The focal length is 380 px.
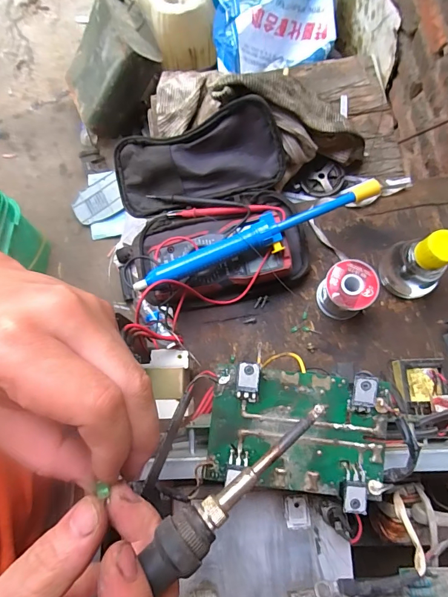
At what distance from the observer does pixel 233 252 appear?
0.463m

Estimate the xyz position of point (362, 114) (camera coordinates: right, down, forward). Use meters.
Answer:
(0.216, -0.286, 0.583)

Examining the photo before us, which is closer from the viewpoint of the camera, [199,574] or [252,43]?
[199,574]

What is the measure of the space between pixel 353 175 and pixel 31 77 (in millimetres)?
1952

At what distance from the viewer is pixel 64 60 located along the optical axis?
1.882 meters

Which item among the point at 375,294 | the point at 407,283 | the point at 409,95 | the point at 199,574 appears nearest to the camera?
the point at 199,574

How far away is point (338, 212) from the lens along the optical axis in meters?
0.544

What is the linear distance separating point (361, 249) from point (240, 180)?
19.7 centimetres

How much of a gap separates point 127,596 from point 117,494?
0.042 metres

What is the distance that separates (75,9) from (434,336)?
7.990ft

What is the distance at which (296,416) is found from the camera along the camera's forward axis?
0.903 ft

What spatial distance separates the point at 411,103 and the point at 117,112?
1.019m

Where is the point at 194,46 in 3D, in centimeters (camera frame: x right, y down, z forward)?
(-10.2, -87.5, 130.8)

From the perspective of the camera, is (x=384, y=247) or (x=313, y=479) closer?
(x=313, y=479)

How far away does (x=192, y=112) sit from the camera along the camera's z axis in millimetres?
526

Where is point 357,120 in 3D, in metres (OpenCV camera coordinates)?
(0.206, -0.275, 0.580)

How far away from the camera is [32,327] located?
0.147 metres

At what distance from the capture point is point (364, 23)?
1.082 metres

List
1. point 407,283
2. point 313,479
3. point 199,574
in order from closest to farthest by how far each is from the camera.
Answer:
point 313,479
point 199,574
point 407,283

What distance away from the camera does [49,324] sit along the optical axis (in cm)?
15.3

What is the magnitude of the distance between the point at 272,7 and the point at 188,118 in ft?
2.866

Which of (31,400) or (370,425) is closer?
(31,400)

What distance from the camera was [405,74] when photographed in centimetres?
94.6
